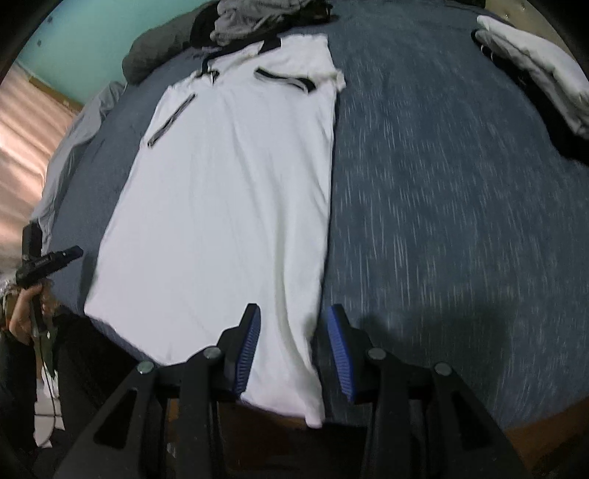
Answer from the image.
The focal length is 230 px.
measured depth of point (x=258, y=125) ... 27.8 cm
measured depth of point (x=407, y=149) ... 19.2 cm
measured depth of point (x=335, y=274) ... 18.3 cm
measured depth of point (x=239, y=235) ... 22.4 cm
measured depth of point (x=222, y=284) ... 21.4 cm
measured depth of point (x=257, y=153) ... 25.7 cm
